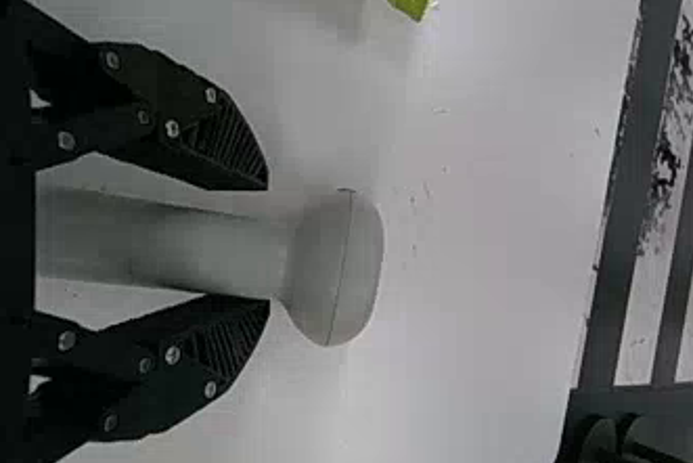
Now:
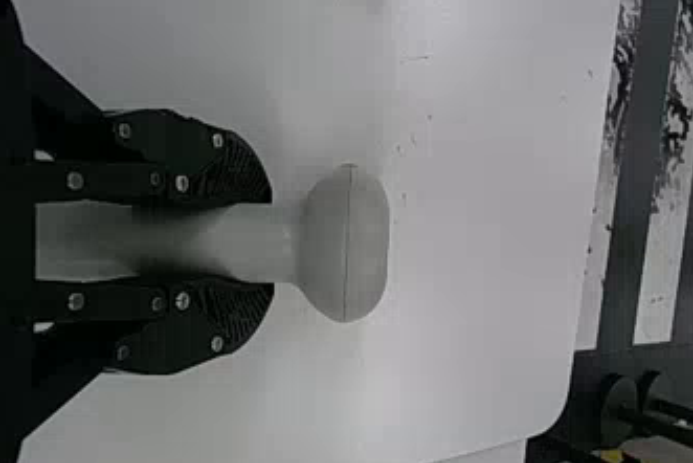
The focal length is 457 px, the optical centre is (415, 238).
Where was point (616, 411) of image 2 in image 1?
[595, 453]
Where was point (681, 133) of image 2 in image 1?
[669, 179]
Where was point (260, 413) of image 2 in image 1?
out of view
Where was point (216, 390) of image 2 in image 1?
[210, 439]
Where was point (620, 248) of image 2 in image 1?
[606, 288]
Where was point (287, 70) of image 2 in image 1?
[310, 116]
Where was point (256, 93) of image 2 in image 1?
[277, 138]
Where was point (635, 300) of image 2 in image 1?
[617, 341]
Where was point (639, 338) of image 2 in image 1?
[620, 379]
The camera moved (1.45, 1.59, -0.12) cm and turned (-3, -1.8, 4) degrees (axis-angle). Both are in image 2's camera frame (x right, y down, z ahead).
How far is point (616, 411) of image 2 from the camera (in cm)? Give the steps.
Same point in image 1: (595, 453)
Lens distortion: small
With the camera's turn undone = (595, 453) rotated by (3, 1.8, -4) degrees = (621, 414)
Parallax in x = 621 - 616 = 5 px, too small to triangulate
Depth by eye ~ 196.0 cm
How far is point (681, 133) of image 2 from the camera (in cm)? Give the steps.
Same point in image 1: (669, 179)
Lens distortion: small
With the camera's turn undone = (669, 179) rotated by (3, 1.8, -4) degrees = (685, 135)
Parallax in x = 685 - 681 = 4 px, too small to triangulate
Depth by eye ~ 220.9 cm
